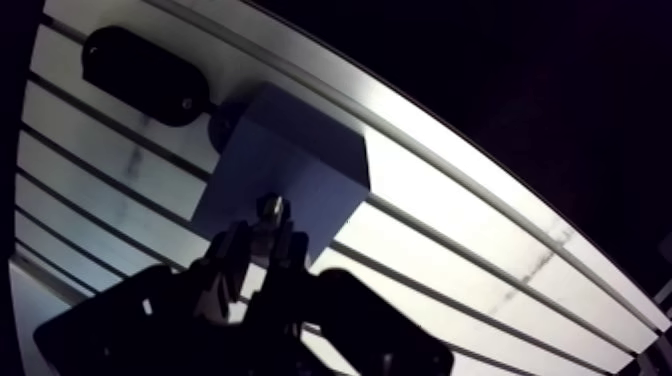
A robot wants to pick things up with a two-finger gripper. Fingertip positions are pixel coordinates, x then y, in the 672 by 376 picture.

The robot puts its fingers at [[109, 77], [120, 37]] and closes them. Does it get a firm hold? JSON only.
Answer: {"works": false, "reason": "too_narrow"}

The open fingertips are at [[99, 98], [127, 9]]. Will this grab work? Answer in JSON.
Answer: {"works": true}

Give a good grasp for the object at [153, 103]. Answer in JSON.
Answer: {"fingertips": [[117, 105], [139, 20]]}

